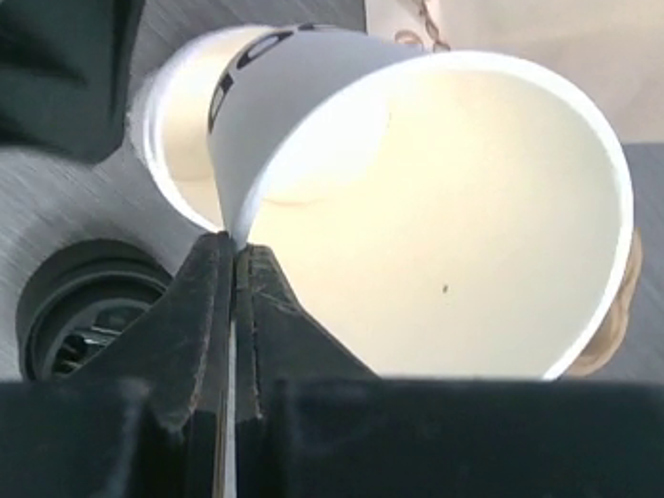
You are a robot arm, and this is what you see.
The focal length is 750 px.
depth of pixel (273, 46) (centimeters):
18.3
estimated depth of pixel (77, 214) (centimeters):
39.8
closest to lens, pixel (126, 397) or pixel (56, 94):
pixel (126, 397)
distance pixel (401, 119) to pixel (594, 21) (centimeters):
13.3
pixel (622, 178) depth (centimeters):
15.7
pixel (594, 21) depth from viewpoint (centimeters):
31.3
